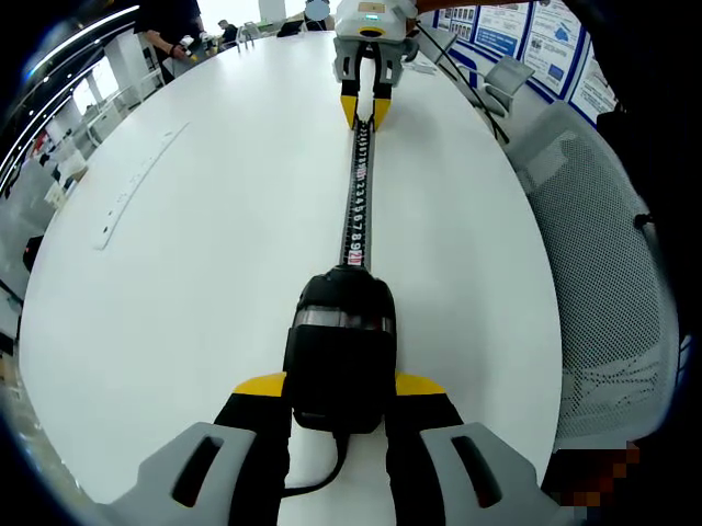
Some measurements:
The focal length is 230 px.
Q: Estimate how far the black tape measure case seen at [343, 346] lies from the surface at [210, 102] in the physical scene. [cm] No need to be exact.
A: 59 centimeters.
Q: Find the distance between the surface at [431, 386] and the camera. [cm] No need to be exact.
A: 9 centimeters.
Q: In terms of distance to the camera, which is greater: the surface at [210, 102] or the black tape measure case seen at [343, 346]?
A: The surface at [210, 102].
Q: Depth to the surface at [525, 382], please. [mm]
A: 146 millimeters.
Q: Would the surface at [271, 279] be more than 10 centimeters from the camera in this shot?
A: Yes.
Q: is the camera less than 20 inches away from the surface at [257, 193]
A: Yes.
